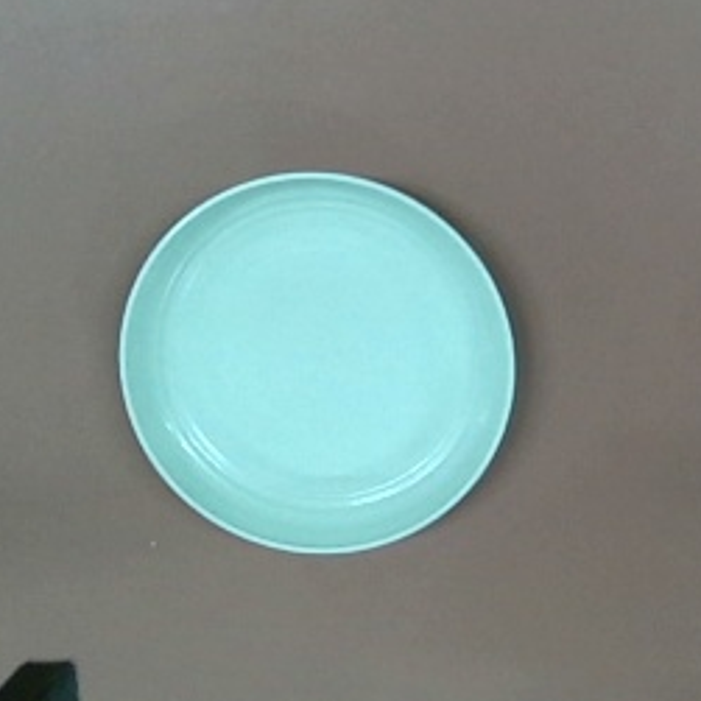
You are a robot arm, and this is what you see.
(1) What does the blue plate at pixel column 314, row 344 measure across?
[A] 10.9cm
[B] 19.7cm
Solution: [B] 19.7cm
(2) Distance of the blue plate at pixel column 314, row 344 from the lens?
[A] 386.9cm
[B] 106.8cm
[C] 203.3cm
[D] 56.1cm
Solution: [D] 56.1cm
